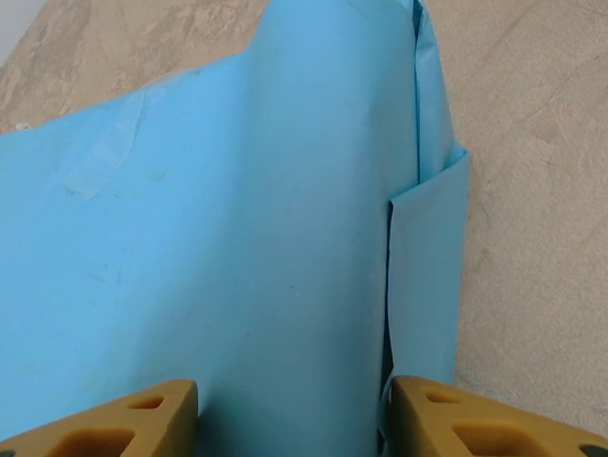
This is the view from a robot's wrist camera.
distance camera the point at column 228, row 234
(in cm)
9.8 centimeters
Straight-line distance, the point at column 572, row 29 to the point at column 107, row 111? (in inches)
6.6 inches
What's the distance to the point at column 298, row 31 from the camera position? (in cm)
9.3 centimeters
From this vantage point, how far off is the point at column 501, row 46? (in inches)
6.8 inches
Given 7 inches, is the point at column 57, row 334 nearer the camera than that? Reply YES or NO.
YES
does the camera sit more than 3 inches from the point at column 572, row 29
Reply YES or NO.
YES
